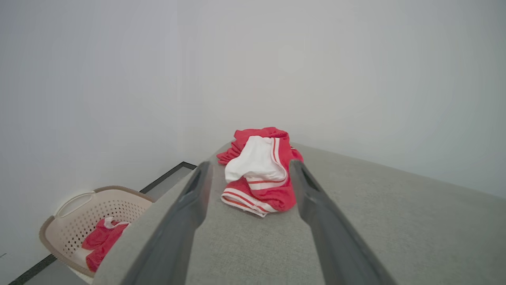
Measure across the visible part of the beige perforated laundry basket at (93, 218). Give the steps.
Actual span: about 27.1 cm
Endpoints: (60, 261), (119, 186)
Span in pixels = sqrt((119 - 60)^2 + (261 - 186)^2) = 95 px
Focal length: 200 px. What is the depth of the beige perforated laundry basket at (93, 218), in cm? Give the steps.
Depth = focal length * actual span / span in pixels = 200 * 27.1 / 95 = 57.1 cm
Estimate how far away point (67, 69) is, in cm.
48.2
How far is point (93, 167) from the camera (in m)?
0.604
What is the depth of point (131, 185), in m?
0.772
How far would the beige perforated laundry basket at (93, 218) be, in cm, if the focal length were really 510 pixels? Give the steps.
Depth = focal length * actual span / span in pixels = 510 * 27.1 / 95 = 145.5 cm
